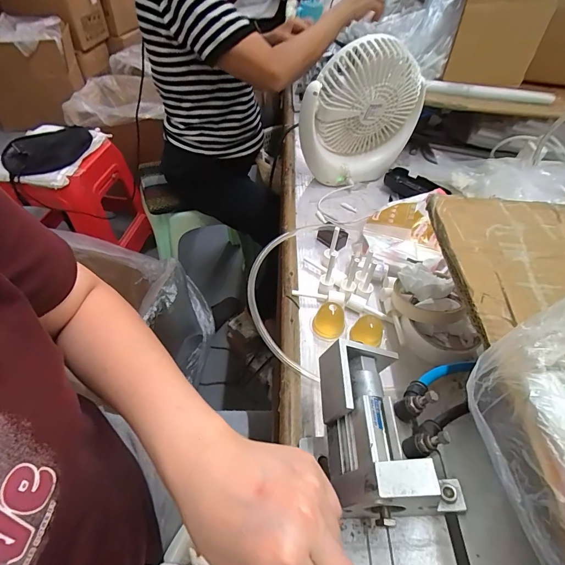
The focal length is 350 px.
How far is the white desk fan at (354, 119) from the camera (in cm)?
55.6
